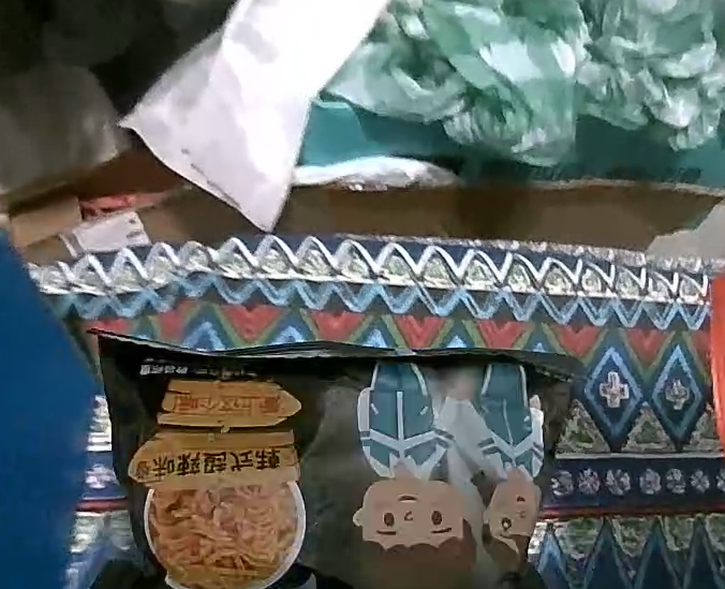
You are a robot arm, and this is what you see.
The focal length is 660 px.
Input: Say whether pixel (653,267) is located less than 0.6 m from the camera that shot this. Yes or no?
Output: yes
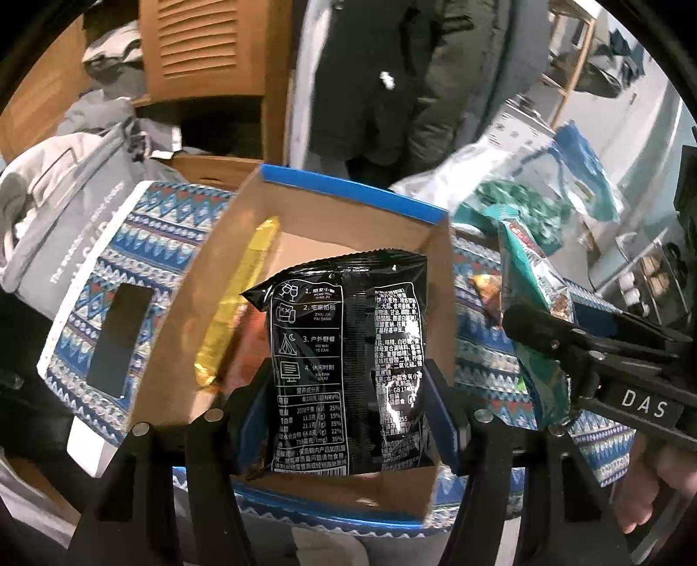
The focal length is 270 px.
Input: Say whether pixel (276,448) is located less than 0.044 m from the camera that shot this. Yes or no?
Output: no
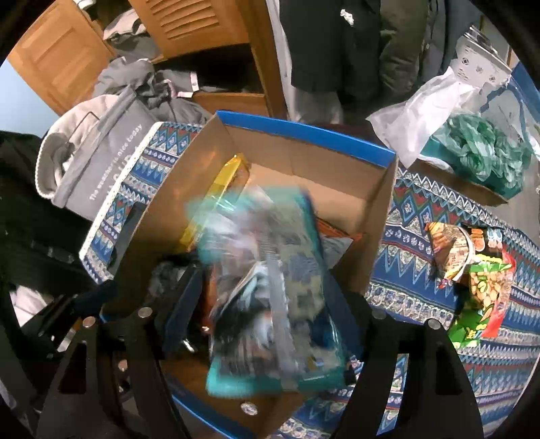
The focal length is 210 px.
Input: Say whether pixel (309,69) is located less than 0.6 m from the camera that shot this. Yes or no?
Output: yes
